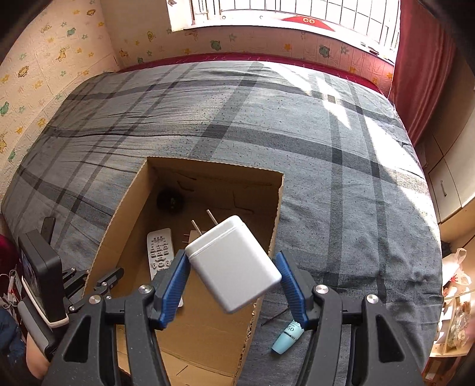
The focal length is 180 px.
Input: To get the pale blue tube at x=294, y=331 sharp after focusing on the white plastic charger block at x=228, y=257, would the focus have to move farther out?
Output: yes
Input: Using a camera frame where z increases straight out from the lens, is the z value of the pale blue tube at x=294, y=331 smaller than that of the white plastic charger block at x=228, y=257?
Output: no
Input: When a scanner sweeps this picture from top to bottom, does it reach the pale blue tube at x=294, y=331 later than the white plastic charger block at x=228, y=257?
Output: yes
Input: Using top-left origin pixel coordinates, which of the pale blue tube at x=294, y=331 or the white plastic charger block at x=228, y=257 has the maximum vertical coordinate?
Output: the pale blue tube
